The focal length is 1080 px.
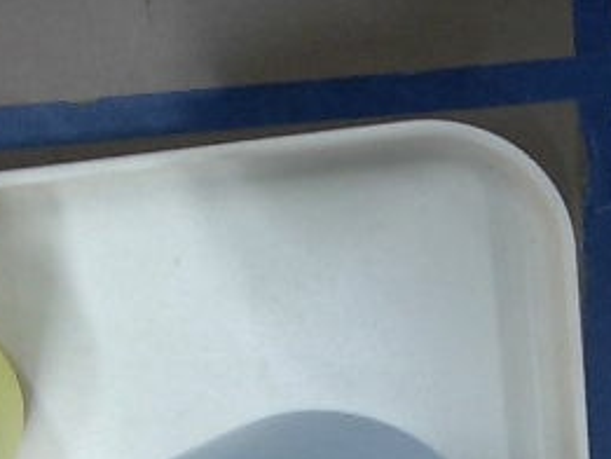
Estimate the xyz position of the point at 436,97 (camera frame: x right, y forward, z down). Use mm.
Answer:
(30, 244, -30)

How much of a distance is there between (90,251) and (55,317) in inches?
0.74

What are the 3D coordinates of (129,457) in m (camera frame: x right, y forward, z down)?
(-0.043, 0.273, 0.056)

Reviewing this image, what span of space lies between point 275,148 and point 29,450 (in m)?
0.098

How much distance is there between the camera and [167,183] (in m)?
0.250

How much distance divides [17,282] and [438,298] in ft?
0.321

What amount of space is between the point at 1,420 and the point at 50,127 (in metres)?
0.066

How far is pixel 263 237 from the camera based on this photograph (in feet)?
0.831

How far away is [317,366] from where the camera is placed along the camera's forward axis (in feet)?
0.866

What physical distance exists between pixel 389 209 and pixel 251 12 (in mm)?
54

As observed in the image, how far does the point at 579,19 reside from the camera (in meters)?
0.238

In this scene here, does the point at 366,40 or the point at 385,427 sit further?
the point at 385,427

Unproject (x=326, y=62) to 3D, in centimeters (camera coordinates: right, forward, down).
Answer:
(0.5, 24.2, -3.7)

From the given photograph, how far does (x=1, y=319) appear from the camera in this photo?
262 mm

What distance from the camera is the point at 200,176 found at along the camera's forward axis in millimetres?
249

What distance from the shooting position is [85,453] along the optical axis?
273mm

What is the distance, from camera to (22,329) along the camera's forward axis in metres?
0.262

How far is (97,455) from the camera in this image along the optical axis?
273 mm

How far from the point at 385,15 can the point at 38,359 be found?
4.53 inches
